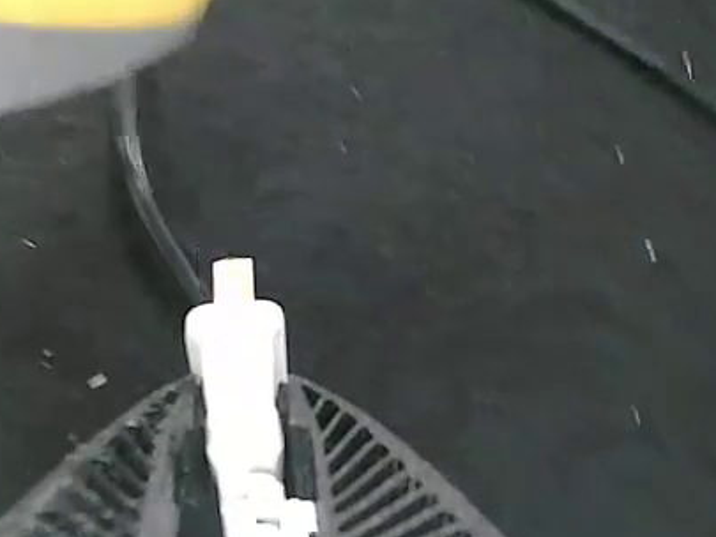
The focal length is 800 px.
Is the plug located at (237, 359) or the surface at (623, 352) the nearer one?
The plug located at (237, 359).
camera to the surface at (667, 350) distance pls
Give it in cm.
21.2 centimeters.
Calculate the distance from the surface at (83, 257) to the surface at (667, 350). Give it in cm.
14.9 centimeters.
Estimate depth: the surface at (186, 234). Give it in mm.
199 millimeters.
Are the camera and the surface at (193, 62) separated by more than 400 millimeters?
No.
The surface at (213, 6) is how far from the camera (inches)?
8.7 inches.
